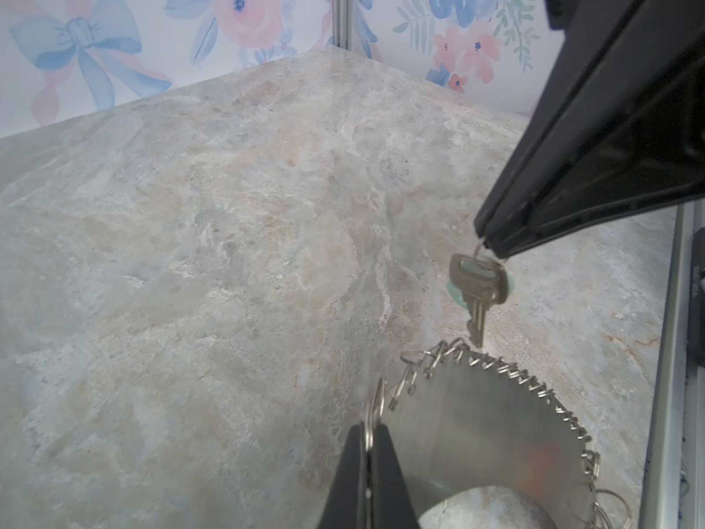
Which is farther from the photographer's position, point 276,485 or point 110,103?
point 110,103

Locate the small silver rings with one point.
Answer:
[413,366]

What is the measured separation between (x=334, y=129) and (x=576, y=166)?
408mm

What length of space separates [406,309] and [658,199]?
180 millimetres

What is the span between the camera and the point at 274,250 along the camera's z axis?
0.295m

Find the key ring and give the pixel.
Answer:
[479, 281]

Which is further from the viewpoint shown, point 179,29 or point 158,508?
point 179,29

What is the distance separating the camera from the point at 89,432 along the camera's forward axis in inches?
7.64

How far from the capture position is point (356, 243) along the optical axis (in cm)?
30.3

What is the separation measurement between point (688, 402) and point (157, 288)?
0.437 metres

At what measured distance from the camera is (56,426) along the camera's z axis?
19.6cm

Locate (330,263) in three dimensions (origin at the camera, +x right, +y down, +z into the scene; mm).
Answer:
(-20, 0, 286)

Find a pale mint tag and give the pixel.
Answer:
(454, 294)

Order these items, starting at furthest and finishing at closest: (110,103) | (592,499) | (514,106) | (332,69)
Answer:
(332,69), (514,106), (110,103), (592,499)

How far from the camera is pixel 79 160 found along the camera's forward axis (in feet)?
1.244

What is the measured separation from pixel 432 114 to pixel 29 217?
1.725 feet

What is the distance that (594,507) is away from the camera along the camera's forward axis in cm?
16.6

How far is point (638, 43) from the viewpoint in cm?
7.5

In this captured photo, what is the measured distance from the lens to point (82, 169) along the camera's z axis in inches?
14.54

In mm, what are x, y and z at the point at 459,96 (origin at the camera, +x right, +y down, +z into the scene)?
(198, -289, 539)
